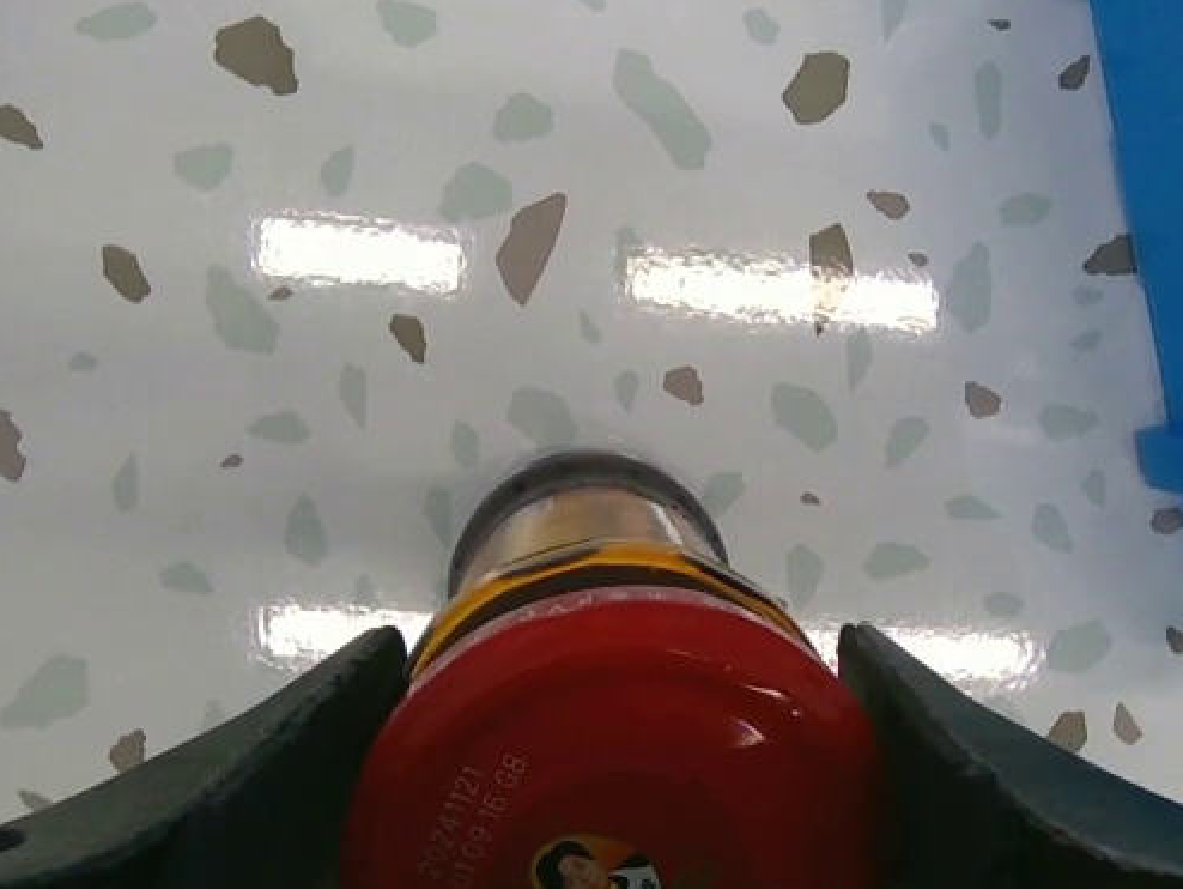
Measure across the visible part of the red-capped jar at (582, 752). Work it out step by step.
Real span ≈ 5.7 cm
Edges: (372, 752), (877, 752)
Span in pixels = 877 - 372 = 505 px
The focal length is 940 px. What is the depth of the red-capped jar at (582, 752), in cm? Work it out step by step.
Depth = focal length × real span / span in pixels = 940 × 5.7 / 505 = 10.6 cm
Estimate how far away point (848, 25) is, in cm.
22.6
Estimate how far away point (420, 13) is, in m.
0.213
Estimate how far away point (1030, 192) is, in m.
0.238
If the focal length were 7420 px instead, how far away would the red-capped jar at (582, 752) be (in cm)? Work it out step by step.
Depth = focal length × real span / span in pixels = 7420 × 5.7 / 505 = 83.8 cm
